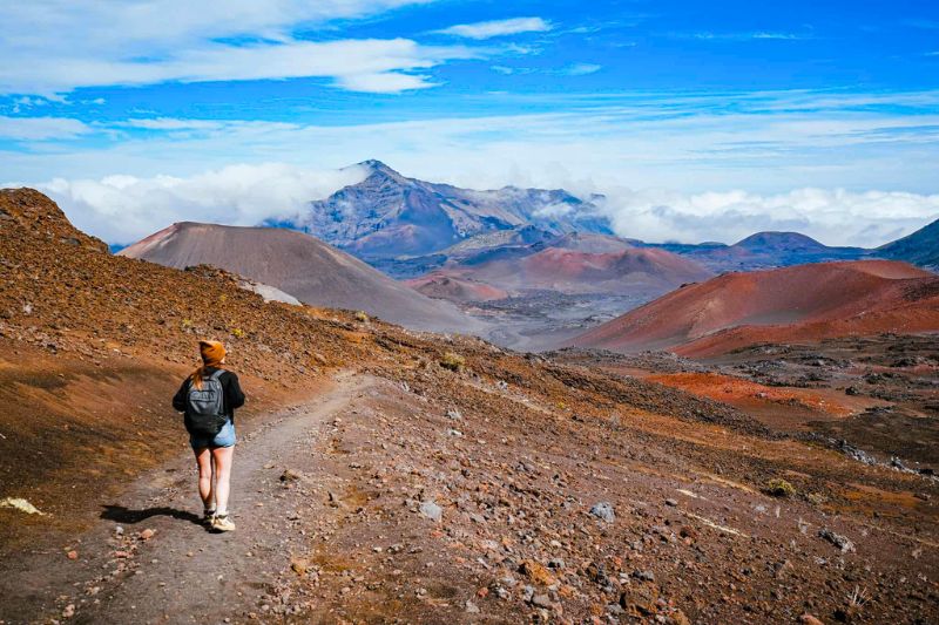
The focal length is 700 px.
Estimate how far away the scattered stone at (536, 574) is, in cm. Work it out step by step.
Edges: (521, 561), (553, 584)
Actual size ~ 33.6 cm
Size in pixels = sqrt((553 - 521)**2 + (584 - 561)**2) = 39 px
Depth = focal length * actual size / size in pixels = 700 * 33.6 / 39 = 603.1 cm
